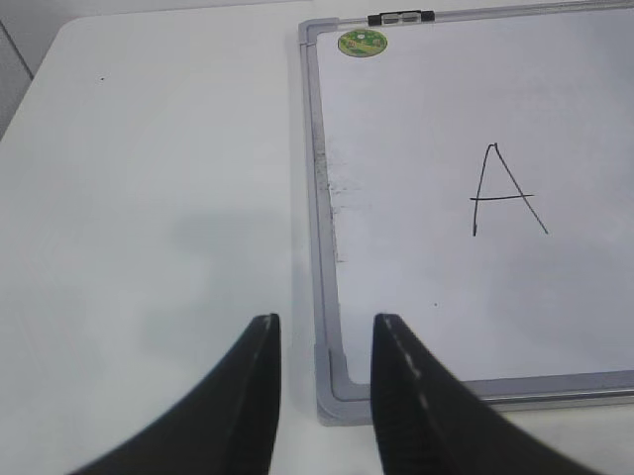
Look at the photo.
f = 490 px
1. distance from the surface at (143, 274) to the surface at (491, 129)? Measure in inches. Reply in plain English.
They're about 12.5 in apart.
2. In this picture, how far from the camera is the surface at (530, 241)? Measure in inches. Reply in plain English.
The camera is 14.1 in from the surface at (530, 241).
3. what is distance of the surface at (367, 189) to the camera
Measure in inches. Reply in plain English.
It's roughly 15.8 in from the lens.
4. quick q: the surface at (479, 144) farther from cam than the surface at (143, 274)? Yes or no?
Yes.
5. Checking: how far is the surface at (485, 38) from my camera right now? Measure in inches. Reply in plain English.
Roughly 20.8 in.
6. Give me the range from the camera to the surface at (491, 129). Measure in inches. Reply in plain English.
About 17.2 in from the camera.
7. what is distance between the surface at (367, 189) and the surface at (479, 144)
Measure in inches. Reply in plain English.
Roughly 4.4 in.
